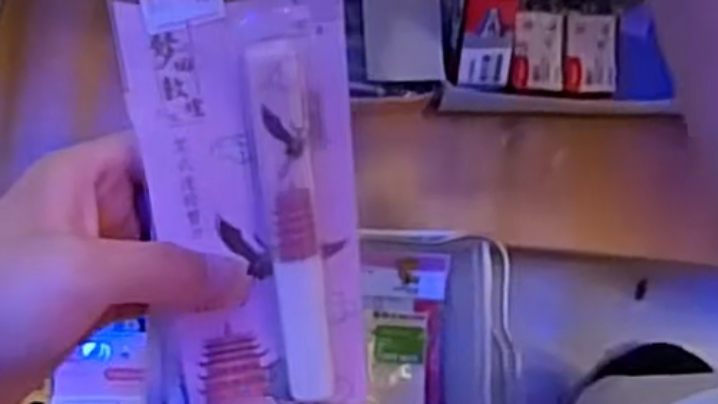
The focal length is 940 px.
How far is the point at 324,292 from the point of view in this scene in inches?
11.34

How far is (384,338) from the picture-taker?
616 mm

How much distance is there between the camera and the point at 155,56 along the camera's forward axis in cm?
25.2

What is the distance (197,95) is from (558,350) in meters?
0.552

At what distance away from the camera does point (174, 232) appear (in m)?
0.276

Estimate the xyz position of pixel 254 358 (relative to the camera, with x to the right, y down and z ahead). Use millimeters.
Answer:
(-35, 52, 305)

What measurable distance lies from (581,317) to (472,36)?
257 mm

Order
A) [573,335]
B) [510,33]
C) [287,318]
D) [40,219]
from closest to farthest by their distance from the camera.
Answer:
[40,219]
[287,318]
[510,33]
[573,335]

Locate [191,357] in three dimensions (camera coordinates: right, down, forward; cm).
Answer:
(-5.5, 5.1, 30.0)

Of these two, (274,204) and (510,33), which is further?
(510,33)

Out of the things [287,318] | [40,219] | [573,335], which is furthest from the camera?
[573,335]

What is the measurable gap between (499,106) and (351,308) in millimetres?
347

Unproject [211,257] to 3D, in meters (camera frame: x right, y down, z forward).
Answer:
(-0.044, 0.017, 0.276)

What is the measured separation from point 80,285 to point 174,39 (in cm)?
7.1

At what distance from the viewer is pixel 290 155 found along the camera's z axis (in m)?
0.261

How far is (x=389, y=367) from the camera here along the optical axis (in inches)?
24.16

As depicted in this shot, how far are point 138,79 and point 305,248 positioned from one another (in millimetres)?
69

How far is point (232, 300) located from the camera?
0.291m

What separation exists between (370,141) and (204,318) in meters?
0.359

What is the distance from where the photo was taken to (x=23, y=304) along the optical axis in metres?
0.238

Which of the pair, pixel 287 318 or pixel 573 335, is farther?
pixel 573 335

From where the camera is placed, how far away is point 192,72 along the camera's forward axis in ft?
0.843

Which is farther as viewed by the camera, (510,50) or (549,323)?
(549,323)
